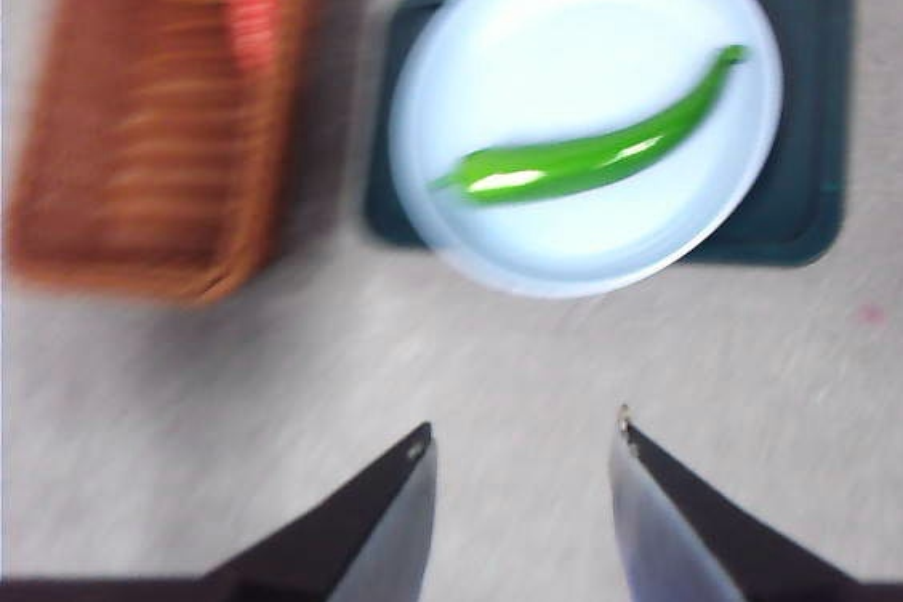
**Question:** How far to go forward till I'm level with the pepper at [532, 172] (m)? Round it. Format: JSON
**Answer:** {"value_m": 0.25}

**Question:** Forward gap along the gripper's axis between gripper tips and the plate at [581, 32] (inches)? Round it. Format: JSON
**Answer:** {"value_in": 13}

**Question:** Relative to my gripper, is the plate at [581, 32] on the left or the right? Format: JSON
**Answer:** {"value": "right"}

